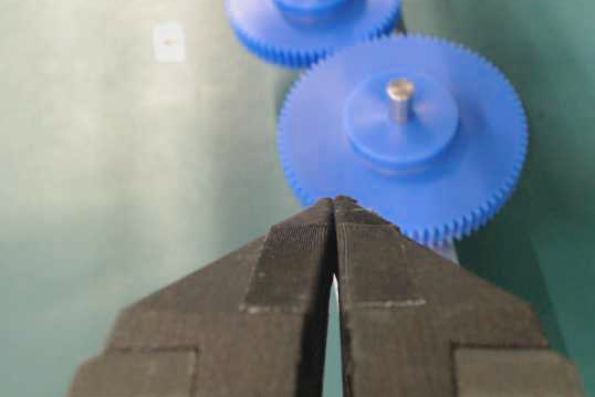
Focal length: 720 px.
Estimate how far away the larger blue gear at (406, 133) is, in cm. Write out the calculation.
Real size ≈ 11.9 cm
Edge pixels: (287, 95), (521, 170)
Size in pixels = √((521 - 287)² + (170 - 95)²) = 246 px
Depth = focal length × real size / size in pixels = 720 × 11.9 / 246 = 34.8 cm
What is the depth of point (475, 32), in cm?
44.2
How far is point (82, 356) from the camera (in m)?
0.35
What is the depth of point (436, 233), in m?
0.32
